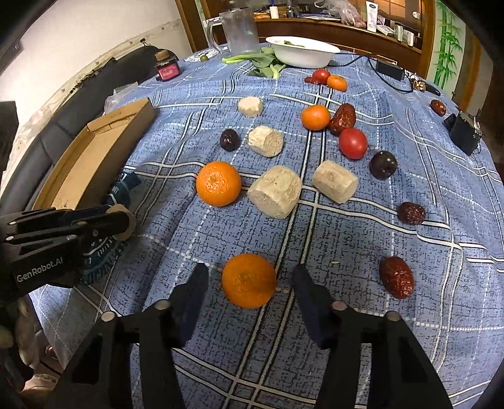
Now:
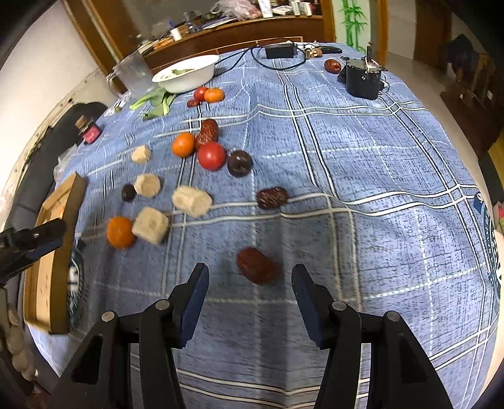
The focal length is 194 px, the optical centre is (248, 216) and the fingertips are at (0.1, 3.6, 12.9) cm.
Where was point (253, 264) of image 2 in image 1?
[408, 278]
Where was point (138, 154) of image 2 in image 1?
[250, 103]
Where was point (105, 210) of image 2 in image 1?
[186, 150]
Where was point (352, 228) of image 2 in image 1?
[460, 266]
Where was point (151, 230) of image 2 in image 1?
[287, 197]
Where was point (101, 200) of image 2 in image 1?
[179, 137]
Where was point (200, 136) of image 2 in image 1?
[341, 117]
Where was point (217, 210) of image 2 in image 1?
[360, 205]
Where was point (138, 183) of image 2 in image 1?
[260, 133]
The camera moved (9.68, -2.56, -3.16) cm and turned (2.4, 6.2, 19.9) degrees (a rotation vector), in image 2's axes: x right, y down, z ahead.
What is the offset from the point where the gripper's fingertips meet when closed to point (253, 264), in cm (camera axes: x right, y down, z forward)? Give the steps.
In image 1: (408, 278)
Lens distortion: too large to triangulate
Depth ≈ 13.6 cm
Right of the camera = (x - centre x) × depth / focal length = (253 - 248) × 13.6 / 194 = 0.4 cm
Down from the camera = (y - centre y) × depth / focal length = (264 - 216) × 13.6 / 194 = 3.4 cm
Offset = (right, down, depth) - fingertips = (0.4, 3.4, 13.6) - (0.1, 3.6, 12.9) = (0.3, -0.2, 0.7) cm
Between the fingers? maybe
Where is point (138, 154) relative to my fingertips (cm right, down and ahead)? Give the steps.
In image 1: (250, 103)
Lens distortion: too large to triangulate
Depth ≈ 24.1 cm
Right of the camera ≈ -16.3 cm
Down from the camera ≈ -9.3 cm
Offset = (right, down, depth) - fingertips = (-16.3, -9.3, 24.1) - (0.1, 3.6, 12.9) = (-16.4, -12.9, 11.2) cm
Between the fingers? no
